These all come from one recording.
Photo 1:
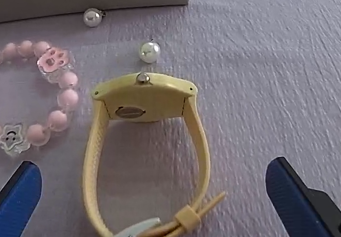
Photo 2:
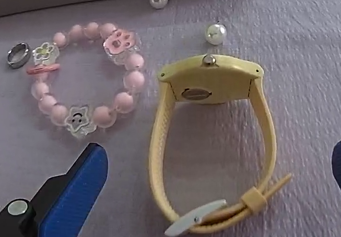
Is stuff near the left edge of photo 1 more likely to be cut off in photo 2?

no

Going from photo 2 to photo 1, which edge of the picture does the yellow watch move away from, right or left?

right

